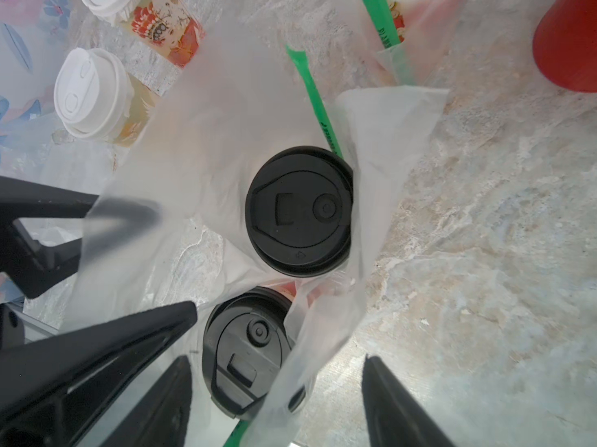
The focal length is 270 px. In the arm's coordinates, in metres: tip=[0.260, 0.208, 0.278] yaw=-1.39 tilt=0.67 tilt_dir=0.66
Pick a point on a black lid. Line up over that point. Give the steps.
Black lid: at (246, 348)
Spot straight below the gripper: (358, 284)
Gap right in the image ≈ -0.061 m
Gap up in the image ≈ -0.026 m
Image right, in the arm's axes = (cos(yaw), sin(yaw)) = (cos(-1.39), sin(-1.39)) = (0.180, -0.984)
Image up, in the arm's axes = (-sin(yaw), cos(yaw)) = (0.984, 0.180)
Move = gap right × image right + gap up × image up = -0.061 × (0.180, -0.984) + (-0.026) × (0.984, 0.180) = (-0.037, 0.055) m
New position = tip + move = (0.260, 0.208) + (-0.037, 0.055) = (0.223, 0.263) m
Distance to move = √((-0.037)² + 0.055²) = 0.066 m
Already lined up (within 0.02 m)? 0.066 ≥ 0.02, so no
